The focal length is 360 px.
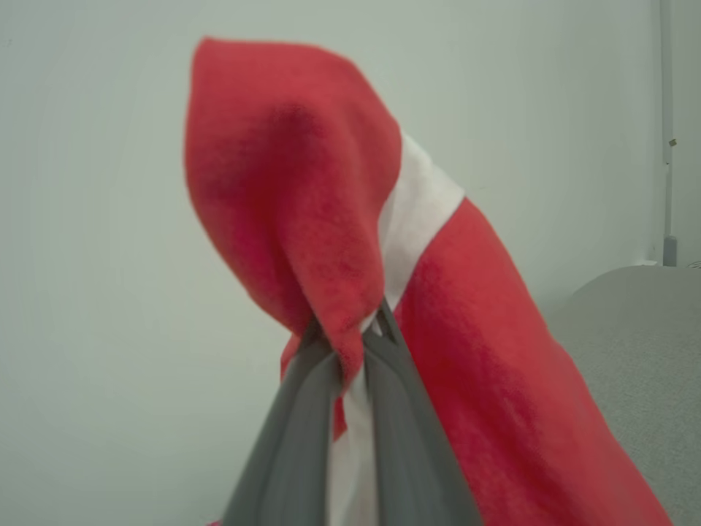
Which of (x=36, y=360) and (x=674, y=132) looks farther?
(x=674, y=132)

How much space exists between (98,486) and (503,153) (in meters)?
0.764

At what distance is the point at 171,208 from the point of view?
397mm

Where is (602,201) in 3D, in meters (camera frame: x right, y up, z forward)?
(0.574, 0.139, 0.825)

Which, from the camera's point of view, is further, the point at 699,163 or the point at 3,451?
the point at 699,163

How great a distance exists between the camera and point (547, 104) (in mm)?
650

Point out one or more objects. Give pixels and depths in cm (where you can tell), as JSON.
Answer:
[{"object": "seat", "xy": [698, 364], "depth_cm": 37.8}, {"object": "clothing", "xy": [310, 189]}]

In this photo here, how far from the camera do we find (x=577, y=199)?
771mm

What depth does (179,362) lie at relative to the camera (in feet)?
1.474

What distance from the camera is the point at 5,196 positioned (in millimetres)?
314

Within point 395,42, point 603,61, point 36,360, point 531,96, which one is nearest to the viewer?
point 36,360

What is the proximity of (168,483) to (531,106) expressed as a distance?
0.819 metres

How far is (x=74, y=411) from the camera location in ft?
1.296

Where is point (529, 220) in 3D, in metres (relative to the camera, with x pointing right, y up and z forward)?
(0.343, 0.082, 0.700)

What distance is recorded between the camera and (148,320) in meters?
0.414

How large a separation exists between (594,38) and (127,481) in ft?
3.511

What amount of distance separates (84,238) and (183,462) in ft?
1.079

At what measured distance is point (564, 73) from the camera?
66.4 cm
